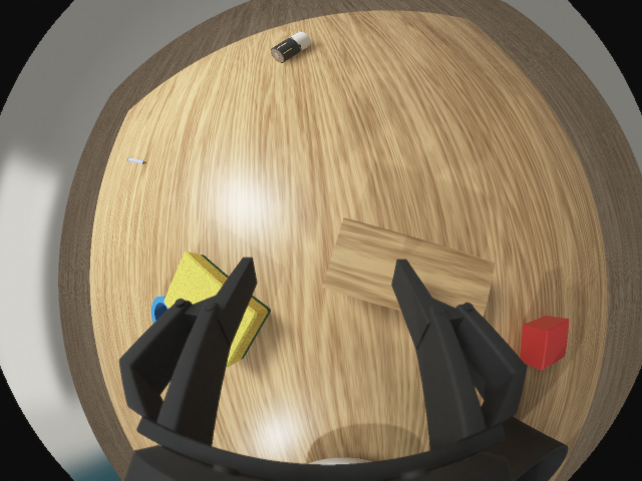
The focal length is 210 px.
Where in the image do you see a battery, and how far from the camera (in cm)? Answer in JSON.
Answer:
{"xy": [290, 47], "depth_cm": 23.5}

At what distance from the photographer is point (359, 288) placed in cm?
13.7

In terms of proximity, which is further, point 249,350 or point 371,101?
point 371,101

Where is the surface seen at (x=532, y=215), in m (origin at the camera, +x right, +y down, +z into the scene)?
(0.239, -0.028, 0.157)

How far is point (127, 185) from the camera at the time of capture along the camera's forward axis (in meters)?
0.29

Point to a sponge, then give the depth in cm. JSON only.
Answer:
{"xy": [206, 284], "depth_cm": 17.7}

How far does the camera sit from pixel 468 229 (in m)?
0.17

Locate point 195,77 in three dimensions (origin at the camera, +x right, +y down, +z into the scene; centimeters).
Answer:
(-27.3, -35.4, 31.2)

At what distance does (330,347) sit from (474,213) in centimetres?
18.9

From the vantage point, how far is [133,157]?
0.30 metres

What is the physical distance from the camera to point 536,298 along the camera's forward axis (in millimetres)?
142

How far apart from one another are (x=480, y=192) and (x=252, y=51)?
456 mm

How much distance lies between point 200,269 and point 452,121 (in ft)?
1.05

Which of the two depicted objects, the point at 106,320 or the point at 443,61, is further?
the point at 106,320

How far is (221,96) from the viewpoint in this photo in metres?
0.27

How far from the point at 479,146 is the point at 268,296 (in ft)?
0.93

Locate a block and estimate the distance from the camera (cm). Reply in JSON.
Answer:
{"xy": [375, 263], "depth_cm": 13.8}

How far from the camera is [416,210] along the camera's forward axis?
0.18 metres

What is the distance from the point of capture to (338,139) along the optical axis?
213mm

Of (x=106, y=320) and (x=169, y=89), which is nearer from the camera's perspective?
(x=106, y=320)
